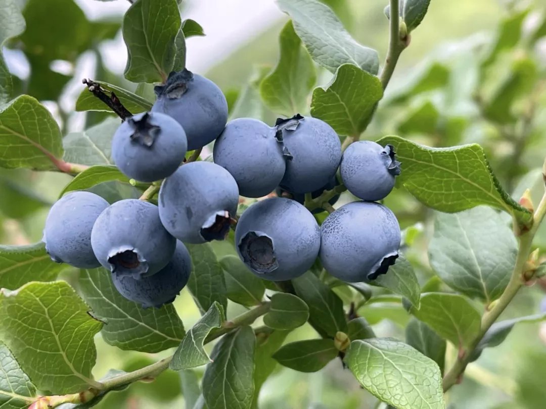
Looking at this photo, what's the depth of the blueberry calyx crown at (175,84)? Roughly 16.1 centimeters from the viewpoint.
Looking at this photo, what's the depth of the ripe blueberry at (278,239)? Roughly 15.8 centimeters from the viewpoint.
Looking at this photo, what's the depth of the blueberry at (198,203)? Roughly 14.9 centimeters from the viewpoint.
Looking at this photo, what's the depth of the green leaf at (451,177)? Roughly 18.4 centimeters from the viewpoint.
